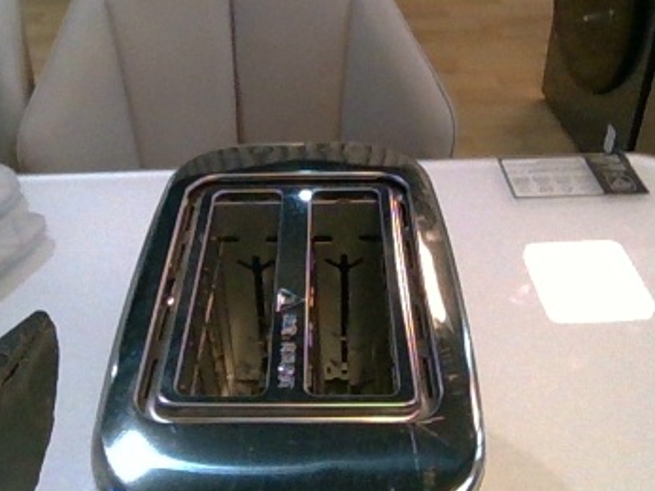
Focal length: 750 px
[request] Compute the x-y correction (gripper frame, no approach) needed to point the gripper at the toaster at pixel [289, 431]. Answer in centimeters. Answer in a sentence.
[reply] The sideways and vertical offset from the gripper's axis to the toaster at pixel [289, 431] is 1.4 centimetres to the left and 15.5 centimetres down.
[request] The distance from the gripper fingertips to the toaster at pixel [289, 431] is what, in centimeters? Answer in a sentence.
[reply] The toaster at pixel [289, 431] lies roughly 19.6 centimetres from the fingertips.
